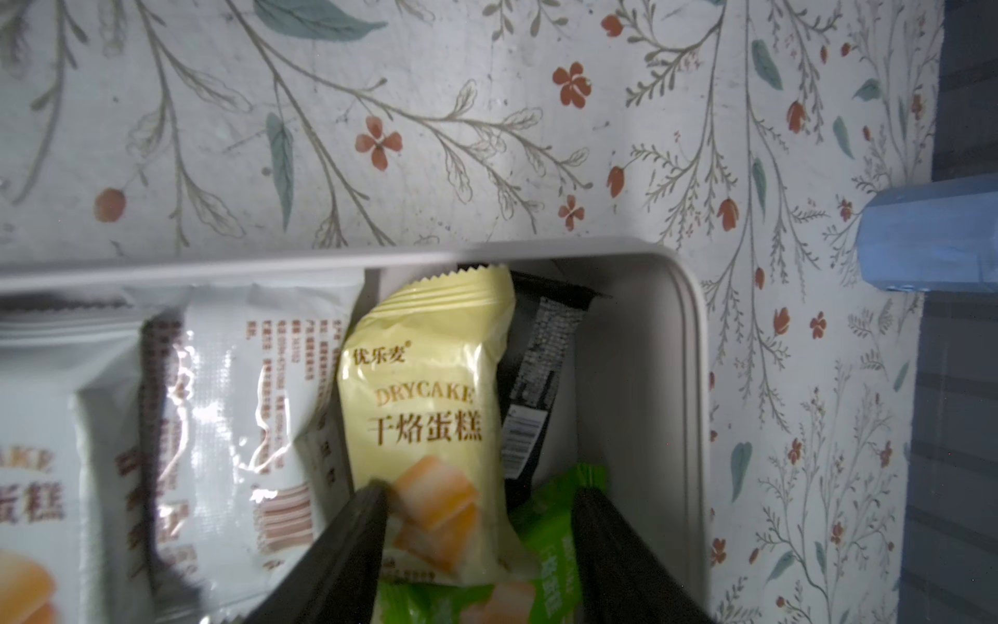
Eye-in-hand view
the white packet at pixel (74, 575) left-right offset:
3.2 in left.
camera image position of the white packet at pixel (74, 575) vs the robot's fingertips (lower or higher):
Lower.
